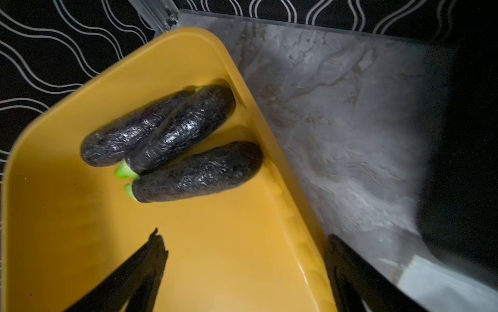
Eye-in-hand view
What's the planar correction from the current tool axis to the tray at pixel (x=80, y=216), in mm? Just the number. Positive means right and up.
(-184, -65)
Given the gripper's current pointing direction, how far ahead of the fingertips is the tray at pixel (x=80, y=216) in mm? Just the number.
79
